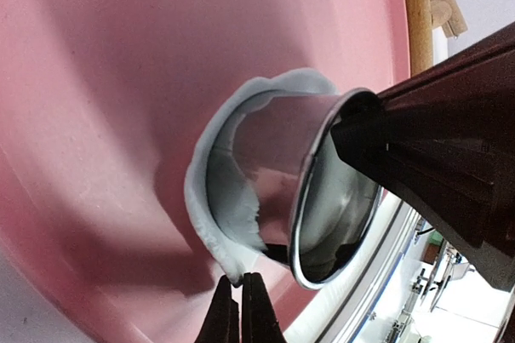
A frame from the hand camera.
[INFO] the dough @ column 203, row 197 L/R of the gripper: left
[INFO] Hand cam up/down from the tool axis for the dough @ column 203, row 197: up
